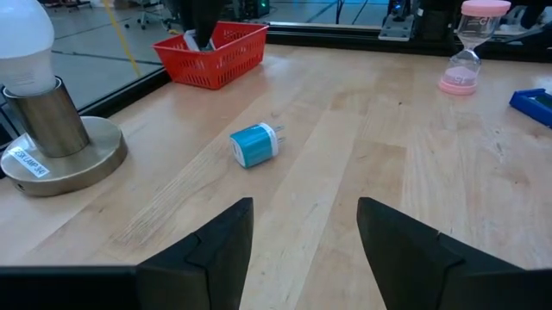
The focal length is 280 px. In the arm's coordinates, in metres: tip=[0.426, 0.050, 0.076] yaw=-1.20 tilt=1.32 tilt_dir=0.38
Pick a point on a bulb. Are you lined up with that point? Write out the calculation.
Bulb: pixel (28, 77)
Where the gripper would land, going straight down: (301, 308)
Offset right in the image ~ -0.194 m
Offset up in the image ~ 0.121 m
Image right, in the arm's axes = (cos(yaw), sin(yaw)) = (cos(-1.20), sin(-1.20)) = (0.362, -0.932)
Image up, in the arm's axes = (-sin(yaw), cos(yaw)) = (0.932, 0.362)
Move = offset right * image right + offset up * image up = -0.194 * (0.362, -0.932) + 0.121 * (0.932, 0.362) = (0.043, 0.225) m
New position = tip + move = (0.426, 0.050) + (0.043, 0.225) = (0.469, 0.275) m
Length of the move = sqrt(0.043**2 + 0.225**2) = 0.229 m
Lined up (within 0.02 m)? 0.229 >= 0.02, so no
